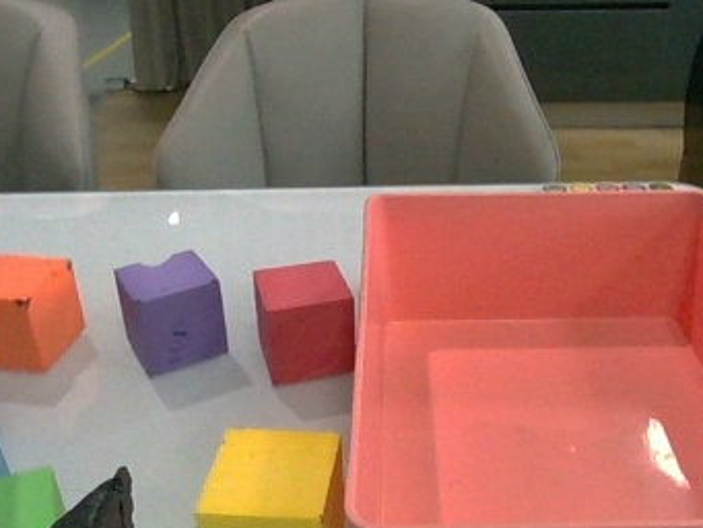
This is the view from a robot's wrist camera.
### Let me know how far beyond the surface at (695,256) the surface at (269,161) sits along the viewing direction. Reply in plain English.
494 millimetres.

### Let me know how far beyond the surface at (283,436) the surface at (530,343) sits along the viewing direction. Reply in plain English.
183 millimetres.

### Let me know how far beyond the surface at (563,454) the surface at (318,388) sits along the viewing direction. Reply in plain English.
76 millimetres.

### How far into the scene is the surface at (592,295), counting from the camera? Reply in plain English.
The depth is 614 millimetres.

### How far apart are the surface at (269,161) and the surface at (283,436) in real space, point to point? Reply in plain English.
704 millimetres or so.

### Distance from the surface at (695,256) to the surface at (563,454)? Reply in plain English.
Around 195 millimetres.

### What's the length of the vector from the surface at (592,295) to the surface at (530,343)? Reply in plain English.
I'd say 64 millimetres.

